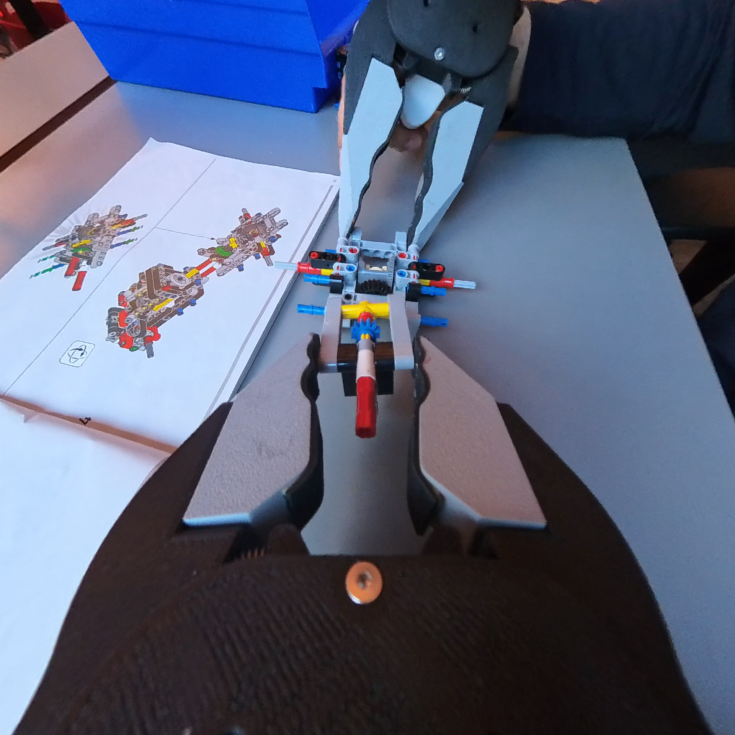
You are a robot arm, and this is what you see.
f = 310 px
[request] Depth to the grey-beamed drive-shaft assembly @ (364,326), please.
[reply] 14 centimeters
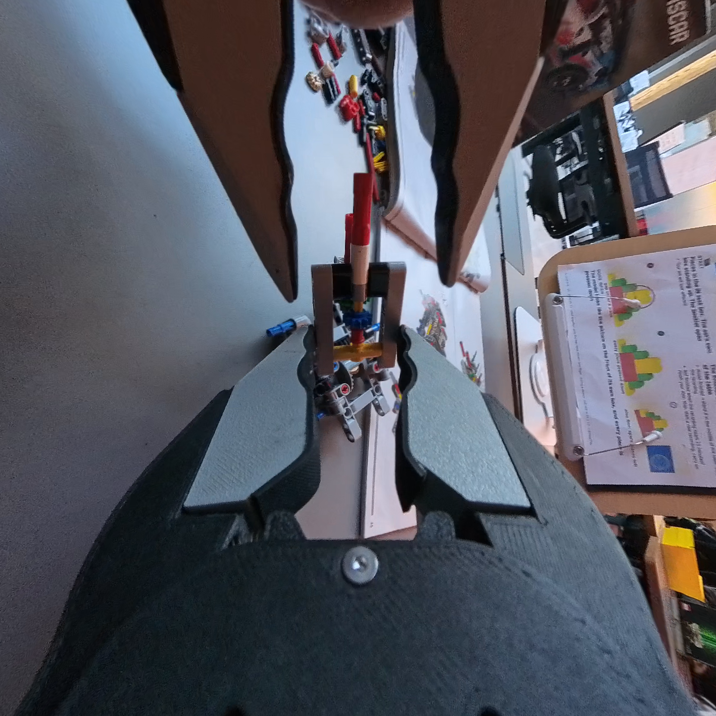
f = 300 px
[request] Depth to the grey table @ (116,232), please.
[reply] 14 centimeters
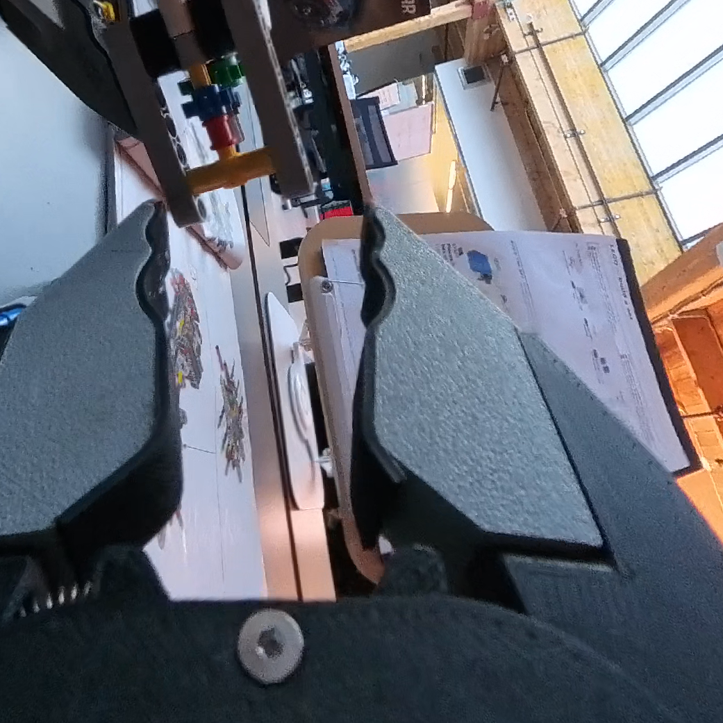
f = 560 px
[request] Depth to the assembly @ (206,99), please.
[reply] 13 centimeters
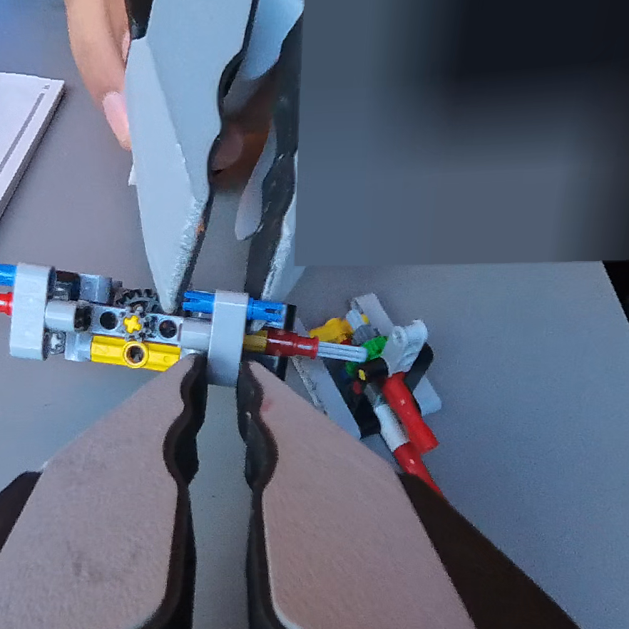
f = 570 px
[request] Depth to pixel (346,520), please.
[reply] 8 centimeters
